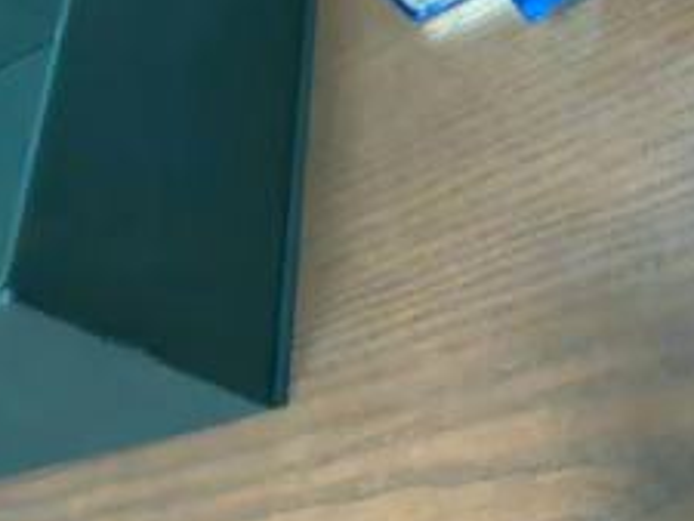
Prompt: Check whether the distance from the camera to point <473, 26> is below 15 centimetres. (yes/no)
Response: No.

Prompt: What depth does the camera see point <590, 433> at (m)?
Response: Roughly 0.200 metres from the viewpoint.

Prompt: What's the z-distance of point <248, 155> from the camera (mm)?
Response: 273 millimetres.

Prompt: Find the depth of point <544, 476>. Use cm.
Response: Estimated at 20.3 centimetres.

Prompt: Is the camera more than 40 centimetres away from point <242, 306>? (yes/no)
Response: No.

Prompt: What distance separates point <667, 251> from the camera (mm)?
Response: The camera is 207 millimetres from point <667, 251>.

